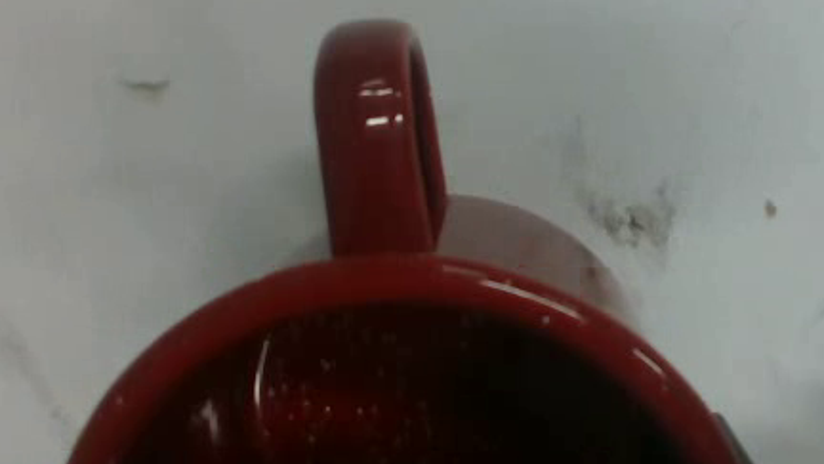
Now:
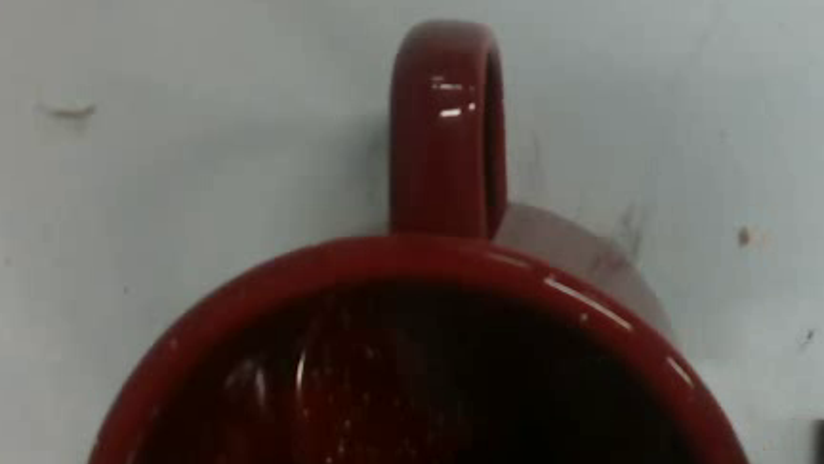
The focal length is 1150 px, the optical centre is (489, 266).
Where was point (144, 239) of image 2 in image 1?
[212, 203]
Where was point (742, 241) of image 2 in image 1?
[769, 213]
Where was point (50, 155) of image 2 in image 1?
[127, 123]
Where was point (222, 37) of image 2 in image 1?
[287, 16]
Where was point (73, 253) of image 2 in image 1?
[147, 214]
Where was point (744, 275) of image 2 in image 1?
[771, 246]
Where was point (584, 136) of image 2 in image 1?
[623, 113]
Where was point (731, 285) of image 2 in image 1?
[758, 255]
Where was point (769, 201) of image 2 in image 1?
[796, 176]
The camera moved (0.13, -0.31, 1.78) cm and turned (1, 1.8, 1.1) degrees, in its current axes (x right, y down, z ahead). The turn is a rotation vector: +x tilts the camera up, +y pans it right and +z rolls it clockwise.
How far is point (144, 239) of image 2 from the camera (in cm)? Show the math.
In image 1: (212, 203)
Lens distortion: small
Corrected for the turn = (212, 203) rotated by (-1, -1.8, -1.1) degrees = (173, 228)
Disparity in x = 173 - 144 = 29 px
Pixels from centre = 173 - 489 = -316 px
Depth = (focal length * move right - pixels from centre * move ahead) / disparity = (1150 * 0.13 - (-316) * 1.78) / 29 = (149.5 - (-562.48)) / 29 = 711.98 / 29 = 24.6 cm
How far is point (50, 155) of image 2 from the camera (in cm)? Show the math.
In image 1: (127, 123)
Lens distortion: small
Corrected for the turn = (127, 123) rotated by (-1, -1.8, -1.1) degrees = (85, 149)
Disparity in x = 85 - 50 = 35 px
Pixels from centre = 85 - 489 = -404 px
Depth = (focal length * move right - pixels from centre * move ahead) / disparity = (1150 * 0.13 - (-404) * 1.78) / 35 = (149.5 - (-719.12)) / 35 = 868.62 / 35 = 24.8 cm
